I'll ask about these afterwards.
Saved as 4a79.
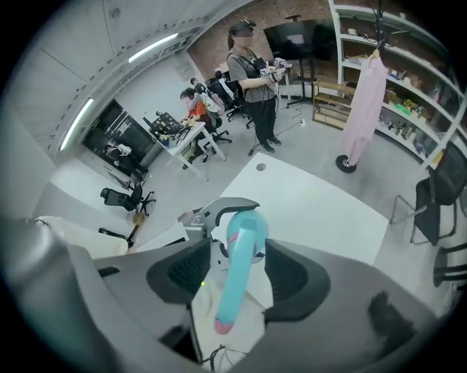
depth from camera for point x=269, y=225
1.5 ft

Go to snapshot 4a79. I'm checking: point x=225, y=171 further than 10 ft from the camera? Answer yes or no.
no

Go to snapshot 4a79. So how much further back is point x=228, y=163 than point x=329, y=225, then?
4.9 ft

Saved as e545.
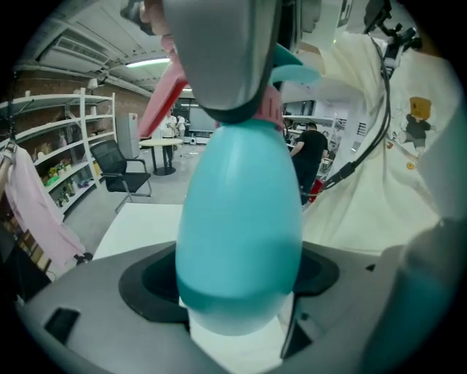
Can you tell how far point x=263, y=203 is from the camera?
0.2 ft

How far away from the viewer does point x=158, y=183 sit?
7.0 ft

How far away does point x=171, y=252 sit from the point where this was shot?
0.2 ft

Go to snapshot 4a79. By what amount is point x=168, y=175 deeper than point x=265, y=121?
4.1 ft

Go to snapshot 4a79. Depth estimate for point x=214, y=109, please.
5.1 ft

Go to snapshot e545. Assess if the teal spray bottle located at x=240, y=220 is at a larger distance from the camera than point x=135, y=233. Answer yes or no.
no

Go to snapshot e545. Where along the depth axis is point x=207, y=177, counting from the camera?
0.2 ft

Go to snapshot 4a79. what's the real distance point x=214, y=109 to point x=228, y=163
3.1 ft

